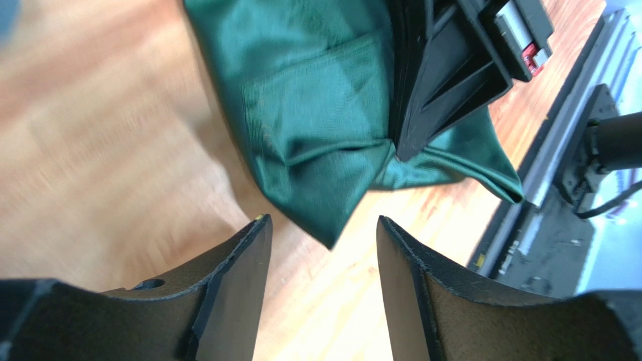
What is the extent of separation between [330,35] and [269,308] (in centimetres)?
17.4

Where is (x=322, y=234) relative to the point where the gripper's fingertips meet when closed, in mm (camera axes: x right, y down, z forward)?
(-1, 6, 7)

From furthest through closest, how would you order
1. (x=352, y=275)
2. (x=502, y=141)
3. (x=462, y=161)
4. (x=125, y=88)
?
(x=502, y=141) → (x=462, y=161) → (x=352, y=275) → (x=125, y=88)

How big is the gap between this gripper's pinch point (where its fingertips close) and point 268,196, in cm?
3.3

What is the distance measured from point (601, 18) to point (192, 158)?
614 millimetres

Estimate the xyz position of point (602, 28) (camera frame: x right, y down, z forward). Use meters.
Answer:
(0.406, -0.227, 0.473)

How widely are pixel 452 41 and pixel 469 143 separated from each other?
3.86 inches

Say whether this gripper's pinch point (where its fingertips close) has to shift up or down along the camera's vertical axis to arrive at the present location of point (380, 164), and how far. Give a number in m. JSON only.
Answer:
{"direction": "up", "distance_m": 0.030}

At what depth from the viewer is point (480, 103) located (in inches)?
7.88

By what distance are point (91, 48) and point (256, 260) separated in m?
0.125

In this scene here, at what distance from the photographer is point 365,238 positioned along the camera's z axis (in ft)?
0.716

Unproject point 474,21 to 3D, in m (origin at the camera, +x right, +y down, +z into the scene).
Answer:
(0.076, -0.082, 0.164)

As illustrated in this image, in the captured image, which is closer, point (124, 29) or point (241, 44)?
point (124, 29)

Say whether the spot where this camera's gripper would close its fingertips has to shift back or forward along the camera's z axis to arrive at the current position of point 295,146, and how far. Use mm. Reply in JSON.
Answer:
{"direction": "forward", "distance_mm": 38}

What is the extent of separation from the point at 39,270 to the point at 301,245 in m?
0.120

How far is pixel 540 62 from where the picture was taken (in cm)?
17.6

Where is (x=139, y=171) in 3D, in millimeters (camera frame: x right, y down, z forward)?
(-88, -6, 153)

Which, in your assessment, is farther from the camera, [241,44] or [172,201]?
[241,44]

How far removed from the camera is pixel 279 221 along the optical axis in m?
0.188

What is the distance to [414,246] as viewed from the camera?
0.347 ft

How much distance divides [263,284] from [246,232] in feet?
0.090

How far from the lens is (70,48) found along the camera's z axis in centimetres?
14.3

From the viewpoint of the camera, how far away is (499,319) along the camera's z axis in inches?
1.82

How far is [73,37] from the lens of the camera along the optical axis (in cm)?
14.4

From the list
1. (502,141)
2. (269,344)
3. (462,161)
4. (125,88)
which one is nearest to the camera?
(125,88)

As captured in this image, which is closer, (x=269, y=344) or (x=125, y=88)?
(x=125, y=88)

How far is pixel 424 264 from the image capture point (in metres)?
0.090
